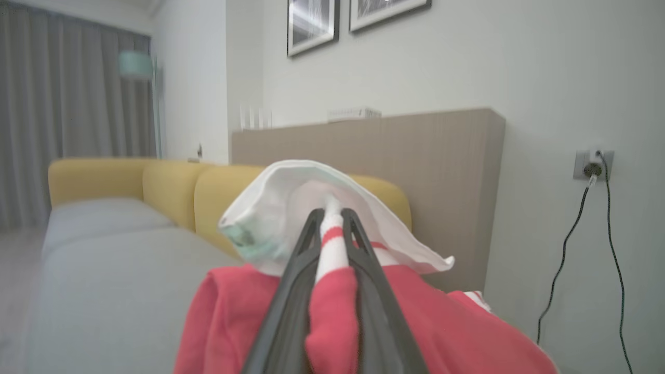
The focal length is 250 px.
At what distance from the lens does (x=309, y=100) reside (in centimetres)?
151.5

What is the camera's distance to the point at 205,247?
1.033 meters

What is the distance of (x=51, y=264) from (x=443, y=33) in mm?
1688

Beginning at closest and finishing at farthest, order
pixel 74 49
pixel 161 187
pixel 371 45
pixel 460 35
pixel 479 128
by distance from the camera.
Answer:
1. pixel 479 128
2. pixel 460 35
3. pixel 371 45
4. pixel 161 187
5. pixel 74 49

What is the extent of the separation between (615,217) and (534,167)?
0.821 ft

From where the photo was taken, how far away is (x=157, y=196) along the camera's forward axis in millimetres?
1834

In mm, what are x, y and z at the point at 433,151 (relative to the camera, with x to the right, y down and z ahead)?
(319, -145, 794)

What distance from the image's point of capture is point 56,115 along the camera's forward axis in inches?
91.55

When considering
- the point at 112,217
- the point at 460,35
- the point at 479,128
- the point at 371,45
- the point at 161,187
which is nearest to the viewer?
the point at 479,128

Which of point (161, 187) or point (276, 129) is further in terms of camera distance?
point (161, 187)

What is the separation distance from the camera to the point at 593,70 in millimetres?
701

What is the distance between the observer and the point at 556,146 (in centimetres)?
77.8

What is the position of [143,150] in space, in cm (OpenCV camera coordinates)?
(-220.3, -55.3, 290.9)

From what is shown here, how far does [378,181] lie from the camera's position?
765 mm

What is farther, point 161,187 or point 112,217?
point 161,187

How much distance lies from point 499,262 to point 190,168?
5.333 ft

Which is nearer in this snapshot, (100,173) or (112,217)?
(112,217)

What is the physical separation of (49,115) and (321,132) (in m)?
2.956

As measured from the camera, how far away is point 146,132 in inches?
114.28

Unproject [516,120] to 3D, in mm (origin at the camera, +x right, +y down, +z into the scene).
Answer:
(628, -266, 847)

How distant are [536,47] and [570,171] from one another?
41.5cm

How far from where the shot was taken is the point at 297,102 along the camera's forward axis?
1586 millimetres

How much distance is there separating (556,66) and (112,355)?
53.27 inches
